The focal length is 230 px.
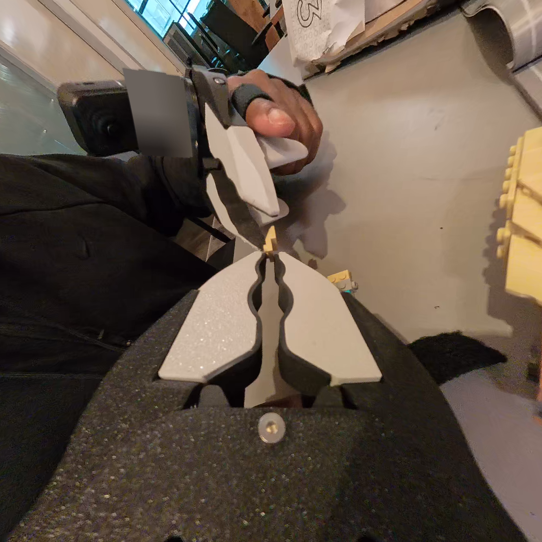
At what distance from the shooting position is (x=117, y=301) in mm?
256

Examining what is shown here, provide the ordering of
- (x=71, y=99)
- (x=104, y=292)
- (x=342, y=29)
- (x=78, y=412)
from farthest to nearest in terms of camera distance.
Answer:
(x=342, y=29), (x=104, y=292), (x=78, y=412), (x=71, y=99)

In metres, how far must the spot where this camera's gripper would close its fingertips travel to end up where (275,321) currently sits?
0.07

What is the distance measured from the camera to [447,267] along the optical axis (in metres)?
0.12

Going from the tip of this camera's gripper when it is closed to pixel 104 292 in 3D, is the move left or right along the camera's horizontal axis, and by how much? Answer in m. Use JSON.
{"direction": "left", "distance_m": 0.185}

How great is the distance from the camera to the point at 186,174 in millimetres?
354

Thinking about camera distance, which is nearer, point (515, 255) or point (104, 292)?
point (515, 255)

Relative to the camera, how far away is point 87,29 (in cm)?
216.1

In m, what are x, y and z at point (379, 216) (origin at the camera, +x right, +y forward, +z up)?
(0.080, 0.167, 0.040)

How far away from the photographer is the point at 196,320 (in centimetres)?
8.1

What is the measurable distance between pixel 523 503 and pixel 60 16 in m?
3.72

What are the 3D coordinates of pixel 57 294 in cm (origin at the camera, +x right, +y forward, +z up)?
(-21.0, 22.4, -2.3)

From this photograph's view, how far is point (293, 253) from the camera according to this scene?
0.21 meters

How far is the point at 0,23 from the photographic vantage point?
1680 mm

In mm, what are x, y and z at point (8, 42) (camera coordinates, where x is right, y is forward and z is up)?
(-1935, 1678, 1687)

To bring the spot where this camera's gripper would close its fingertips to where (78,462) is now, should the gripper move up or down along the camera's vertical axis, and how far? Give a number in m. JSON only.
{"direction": "down", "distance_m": 0.049}

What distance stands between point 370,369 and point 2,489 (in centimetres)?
25.5

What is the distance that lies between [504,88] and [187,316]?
22.9cm

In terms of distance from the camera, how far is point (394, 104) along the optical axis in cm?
20.5

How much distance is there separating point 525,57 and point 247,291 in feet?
0.66

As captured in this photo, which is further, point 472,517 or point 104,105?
point 104,105

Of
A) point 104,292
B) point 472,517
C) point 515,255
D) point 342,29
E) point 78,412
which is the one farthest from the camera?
point 342,29

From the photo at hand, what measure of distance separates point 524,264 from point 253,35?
2.55 meters

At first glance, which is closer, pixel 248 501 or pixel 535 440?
pixel 248 501

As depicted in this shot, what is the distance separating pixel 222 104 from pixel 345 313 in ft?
0.45

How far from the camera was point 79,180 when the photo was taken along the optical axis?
0.31m

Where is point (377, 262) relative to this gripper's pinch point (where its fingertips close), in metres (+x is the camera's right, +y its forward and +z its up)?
(0.072, 0.009, -0.004)
